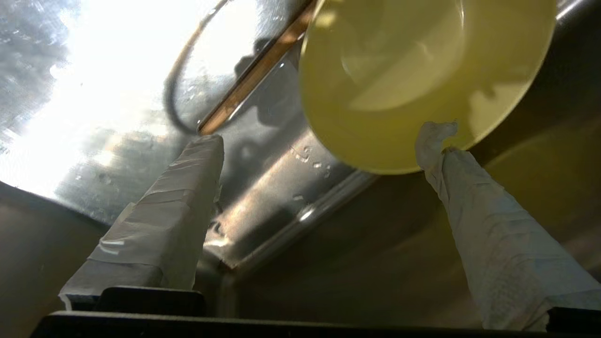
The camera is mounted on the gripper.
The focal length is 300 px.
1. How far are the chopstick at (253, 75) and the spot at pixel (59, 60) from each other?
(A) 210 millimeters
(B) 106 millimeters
B
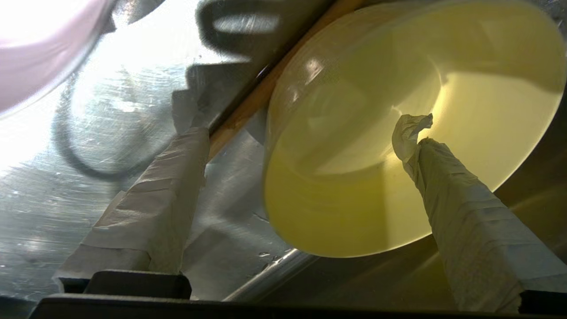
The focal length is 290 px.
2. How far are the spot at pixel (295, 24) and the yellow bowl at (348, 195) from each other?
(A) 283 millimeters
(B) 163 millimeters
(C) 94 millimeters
C
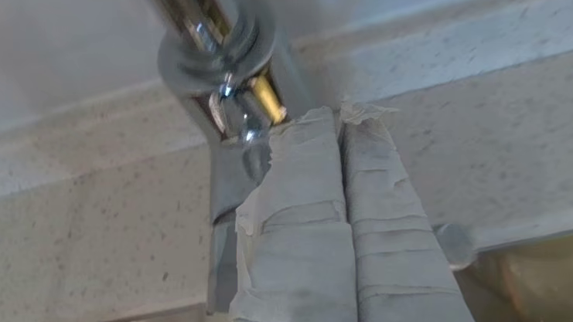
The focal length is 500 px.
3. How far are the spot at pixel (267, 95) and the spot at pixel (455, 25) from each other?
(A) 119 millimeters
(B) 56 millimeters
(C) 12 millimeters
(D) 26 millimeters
A
